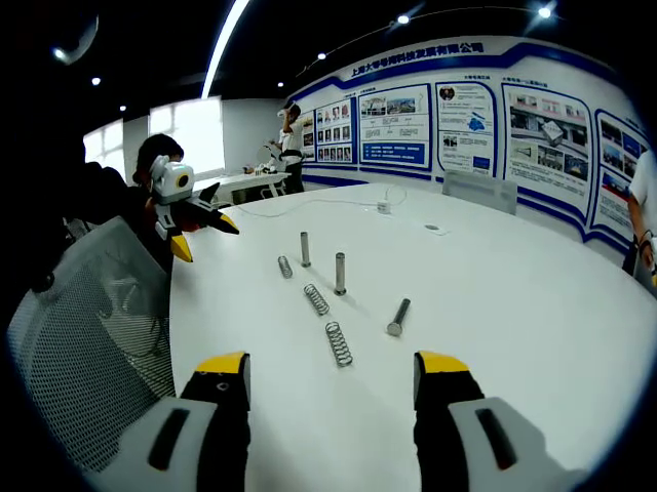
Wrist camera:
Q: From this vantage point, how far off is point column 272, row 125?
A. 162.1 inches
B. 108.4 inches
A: A. 162.1 inches
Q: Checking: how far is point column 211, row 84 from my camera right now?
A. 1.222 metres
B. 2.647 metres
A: B. 2.647 metres
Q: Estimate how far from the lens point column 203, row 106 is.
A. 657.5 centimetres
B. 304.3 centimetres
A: B. 304.3 centimetres
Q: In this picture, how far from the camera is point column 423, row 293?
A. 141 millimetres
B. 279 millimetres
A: B. 279 millimetres
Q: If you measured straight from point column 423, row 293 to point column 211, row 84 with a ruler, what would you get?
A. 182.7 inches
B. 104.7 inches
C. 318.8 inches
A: A. 182.7 inches
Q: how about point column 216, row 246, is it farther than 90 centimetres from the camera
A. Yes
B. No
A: B. No
